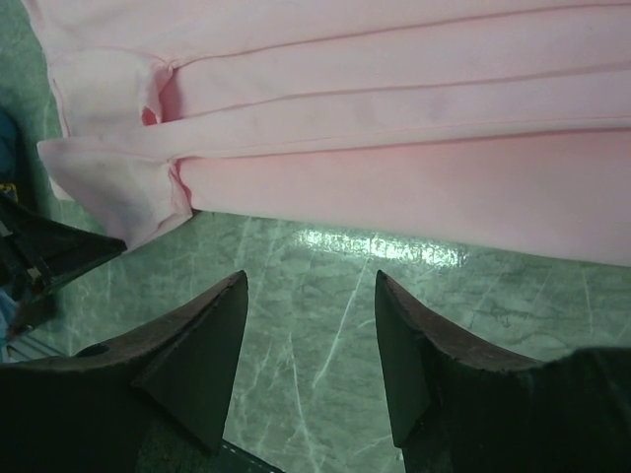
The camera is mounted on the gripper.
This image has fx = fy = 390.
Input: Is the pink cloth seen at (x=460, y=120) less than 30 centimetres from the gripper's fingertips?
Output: yes
